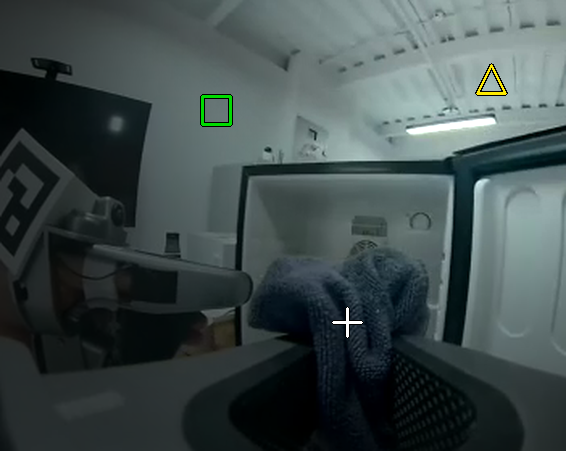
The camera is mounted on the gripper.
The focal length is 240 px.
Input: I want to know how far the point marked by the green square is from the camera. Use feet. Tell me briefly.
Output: About 6.6 feet.
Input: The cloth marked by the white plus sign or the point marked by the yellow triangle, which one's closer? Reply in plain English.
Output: The cloth marked by the white plus sign, by the look of it.
